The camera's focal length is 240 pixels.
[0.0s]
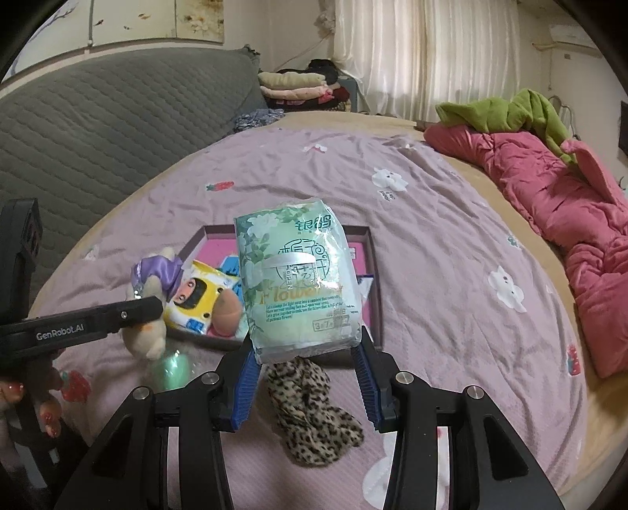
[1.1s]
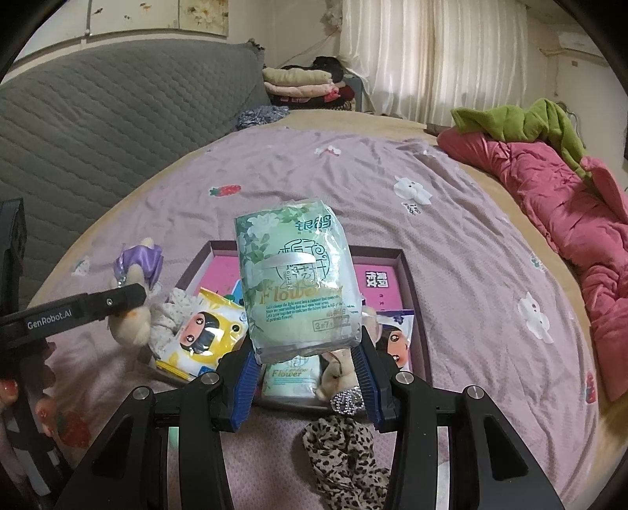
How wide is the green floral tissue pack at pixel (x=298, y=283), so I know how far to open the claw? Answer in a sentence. Edge to edge, the green floral tissue pack at pixel (x=298, y=283) spans 5.1 centimetres.
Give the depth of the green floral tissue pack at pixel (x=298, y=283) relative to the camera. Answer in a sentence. The range from the camera to the green floral tissue pack at pixel (x=298, y=283) is 10.5 centimetres.
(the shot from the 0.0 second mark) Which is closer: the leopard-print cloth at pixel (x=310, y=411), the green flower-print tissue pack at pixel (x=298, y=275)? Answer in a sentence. Between the leopard-print cloth at pixel (x=310, y=411) and the green flower-print tissue pack at pixel (x=298, y=275), the one that comes first in depth is the green flower-print tissue pack.
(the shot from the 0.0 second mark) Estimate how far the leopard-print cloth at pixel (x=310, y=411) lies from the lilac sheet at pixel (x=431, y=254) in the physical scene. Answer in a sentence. A straight line from the lilac sheet at pixel (x=431, y=254) to the leopard-print cloth at pixel (x=310, y=411) would be 30.0 centimetres long.
